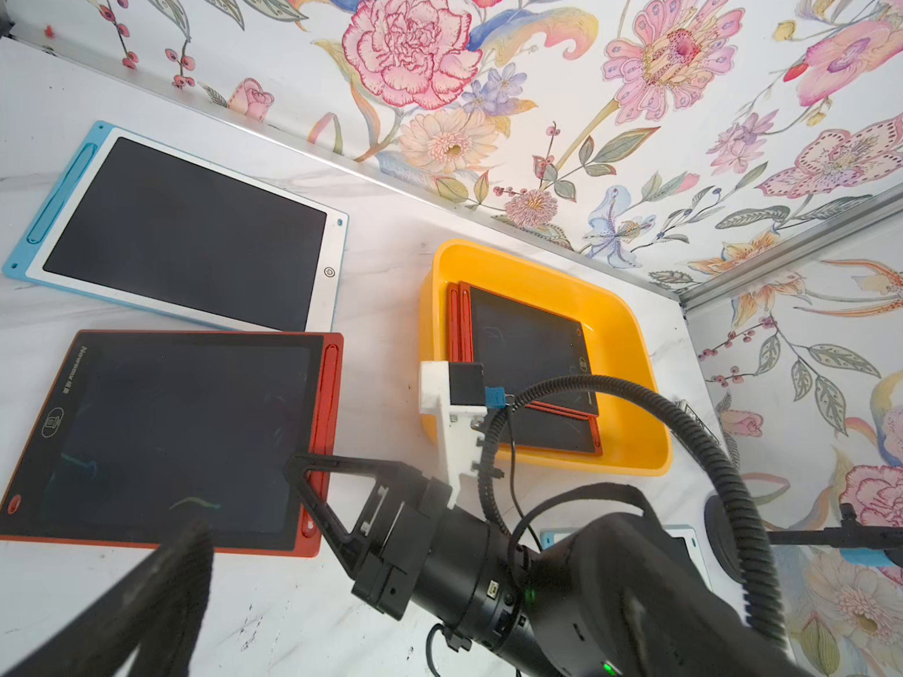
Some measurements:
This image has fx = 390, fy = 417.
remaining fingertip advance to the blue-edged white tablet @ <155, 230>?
33.0 centimetres.
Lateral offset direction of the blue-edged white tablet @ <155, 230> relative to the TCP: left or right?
Easy: left.
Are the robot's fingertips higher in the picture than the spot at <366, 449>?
No.
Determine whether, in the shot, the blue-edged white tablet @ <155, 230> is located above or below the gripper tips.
The blue-edged white tablet @ <155, 230> appears above the gripper tips in the shot.
